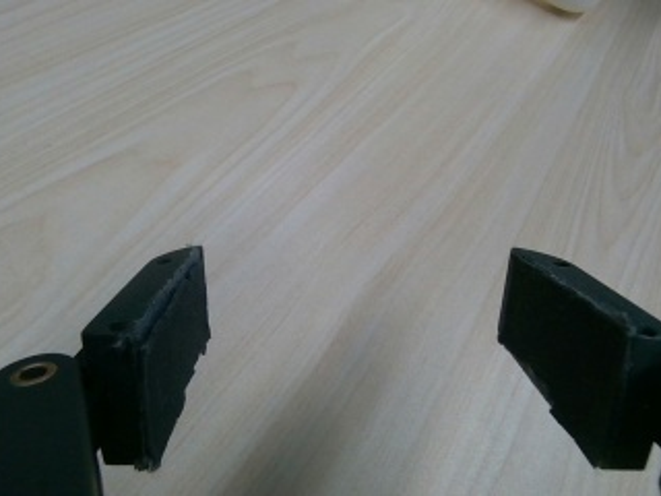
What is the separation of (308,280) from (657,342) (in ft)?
0.375

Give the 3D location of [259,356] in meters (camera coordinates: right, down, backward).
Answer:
(-0.023, 0.036, -0.147)

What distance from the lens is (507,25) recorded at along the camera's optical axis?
31.3cm

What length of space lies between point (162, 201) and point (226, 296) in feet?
0.158

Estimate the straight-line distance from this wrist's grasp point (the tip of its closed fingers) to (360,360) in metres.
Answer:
0.050

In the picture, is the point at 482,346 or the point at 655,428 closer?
the point at 655,428

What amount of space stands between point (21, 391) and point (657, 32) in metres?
0.464

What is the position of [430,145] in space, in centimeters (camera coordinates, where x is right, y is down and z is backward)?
(5.0, -5.1, -22.4)

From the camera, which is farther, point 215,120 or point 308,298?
point 215,120

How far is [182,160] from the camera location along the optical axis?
0.186 metres

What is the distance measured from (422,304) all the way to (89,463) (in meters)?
0.137

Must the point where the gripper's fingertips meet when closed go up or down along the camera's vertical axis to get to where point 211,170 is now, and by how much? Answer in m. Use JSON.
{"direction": "up", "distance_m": 0.040}

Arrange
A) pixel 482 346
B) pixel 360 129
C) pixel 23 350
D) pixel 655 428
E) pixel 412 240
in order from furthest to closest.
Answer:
pixel 360 129 → pixel 412 240 → pixel 482 346 → pixel 23 350 → pixel 655 428

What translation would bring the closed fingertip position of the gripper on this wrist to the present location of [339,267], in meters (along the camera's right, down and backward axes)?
(-0.002, 0.000, -0.059)

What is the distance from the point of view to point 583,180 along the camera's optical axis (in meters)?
0.234

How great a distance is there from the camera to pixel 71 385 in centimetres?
6.2

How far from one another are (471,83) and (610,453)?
0.233 m

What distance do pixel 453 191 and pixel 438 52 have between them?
0.115 m

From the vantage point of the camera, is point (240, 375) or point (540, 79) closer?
point (240, 375)

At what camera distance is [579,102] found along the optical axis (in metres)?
0.276

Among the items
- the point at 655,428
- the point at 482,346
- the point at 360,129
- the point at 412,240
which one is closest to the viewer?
the point at 655,428

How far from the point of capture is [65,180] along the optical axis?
16.8 centimetres

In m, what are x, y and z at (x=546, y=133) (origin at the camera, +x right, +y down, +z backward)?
(0.119, -0.063, -0.250)

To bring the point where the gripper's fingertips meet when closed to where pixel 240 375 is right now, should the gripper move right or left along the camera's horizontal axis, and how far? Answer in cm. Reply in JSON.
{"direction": "left", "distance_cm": 3.5}

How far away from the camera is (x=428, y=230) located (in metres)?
0.192

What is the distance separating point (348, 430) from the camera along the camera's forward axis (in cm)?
13.9

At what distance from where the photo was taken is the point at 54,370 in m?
0.065
